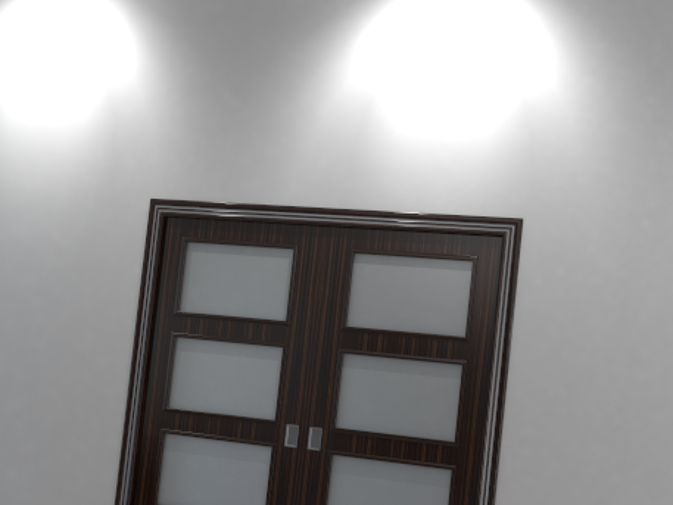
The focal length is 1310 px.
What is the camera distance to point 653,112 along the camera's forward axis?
5.50 meters

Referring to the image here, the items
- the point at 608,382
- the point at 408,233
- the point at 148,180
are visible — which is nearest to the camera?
the point at 608,382

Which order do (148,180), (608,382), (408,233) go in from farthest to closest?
(148,180) → (408,233) → (608,382)

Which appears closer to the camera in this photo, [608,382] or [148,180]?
[608,382]

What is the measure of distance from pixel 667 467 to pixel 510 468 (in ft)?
2.06

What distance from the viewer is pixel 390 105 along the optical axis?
5854 mm

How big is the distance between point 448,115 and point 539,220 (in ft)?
2.03

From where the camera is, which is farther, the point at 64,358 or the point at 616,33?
the point at 64,358

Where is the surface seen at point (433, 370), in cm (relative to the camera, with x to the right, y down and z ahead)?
(42, 51, 566)

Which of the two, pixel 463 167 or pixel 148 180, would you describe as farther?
pixel 148 180

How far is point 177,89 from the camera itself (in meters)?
6.20

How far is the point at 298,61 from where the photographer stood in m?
6.02

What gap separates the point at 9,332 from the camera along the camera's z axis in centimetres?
630

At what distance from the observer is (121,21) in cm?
634

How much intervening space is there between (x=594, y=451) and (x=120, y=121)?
270 centimetres

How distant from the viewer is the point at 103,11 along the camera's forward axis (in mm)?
6383

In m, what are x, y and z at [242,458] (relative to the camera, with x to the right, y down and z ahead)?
(-0.43, 0.93, 5.88)

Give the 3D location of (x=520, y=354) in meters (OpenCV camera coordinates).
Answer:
(0.77, 0.43, 5.52)

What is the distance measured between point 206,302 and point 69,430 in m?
0.91

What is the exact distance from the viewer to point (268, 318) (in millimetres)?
5929

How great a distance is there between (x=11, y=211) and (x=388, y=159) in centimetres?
193

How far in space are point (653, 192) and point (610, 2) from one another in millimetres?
835

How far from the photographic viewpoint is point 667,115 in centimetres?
548
